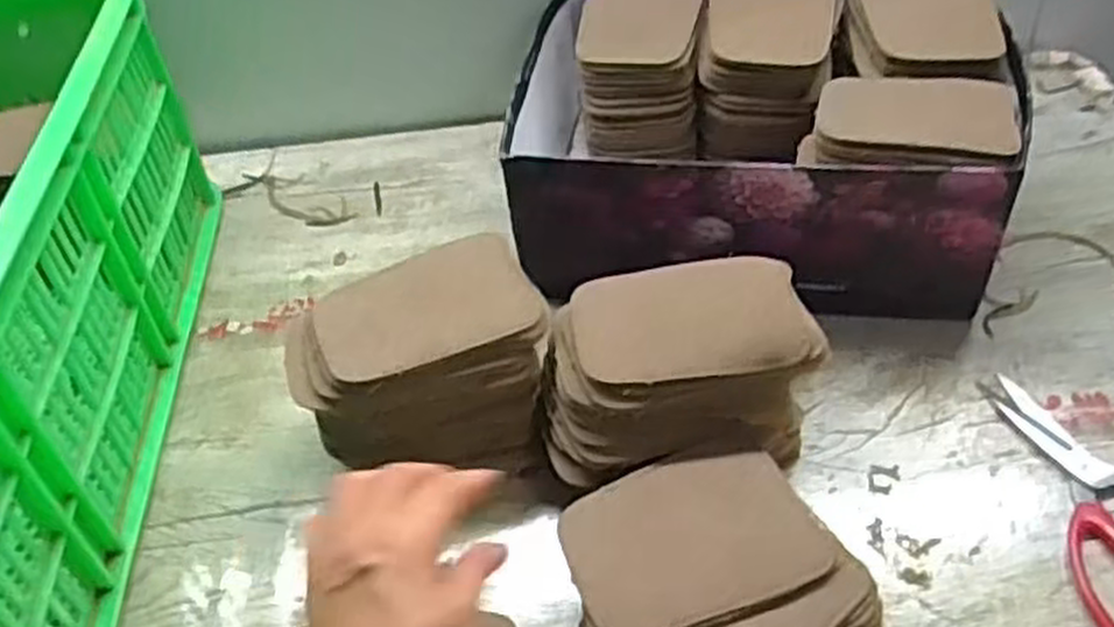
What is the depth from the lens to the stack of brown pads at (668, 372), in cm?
52.2
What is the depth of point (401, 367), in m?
0.50
